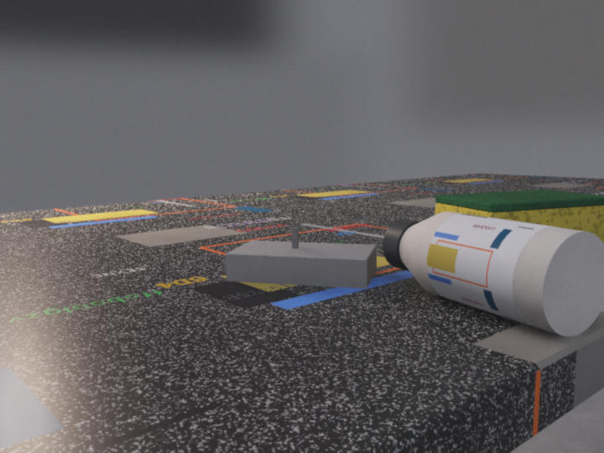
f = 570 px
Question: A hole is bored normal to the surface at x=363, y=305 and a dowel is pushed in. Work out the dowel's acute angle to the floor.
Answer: Roughly 90 degrees.

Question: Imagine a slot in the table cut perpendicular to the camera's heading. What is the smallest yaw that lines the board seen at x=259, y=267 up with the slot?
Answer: Roughly 14 degrees.

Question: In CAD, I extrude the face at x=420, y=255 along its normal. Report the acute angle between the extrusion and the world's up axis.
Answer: Roughly 84 degrees.

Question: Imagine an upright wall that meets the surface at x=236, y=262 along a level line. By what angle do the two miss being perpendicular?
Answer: Roughly 90 degrees.

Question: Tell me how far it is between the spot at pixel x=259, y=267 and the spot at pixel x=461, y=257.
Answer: Roughly 124mm.

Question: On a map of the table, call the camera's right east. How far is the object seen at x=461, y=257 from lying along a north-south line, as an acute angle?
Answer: Roughly 30 degrees.

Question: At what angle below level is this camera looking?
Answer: Roughly 9 degrees.

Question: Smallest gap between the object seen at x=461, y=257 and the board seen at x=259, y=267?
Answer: Roughly 8mm.

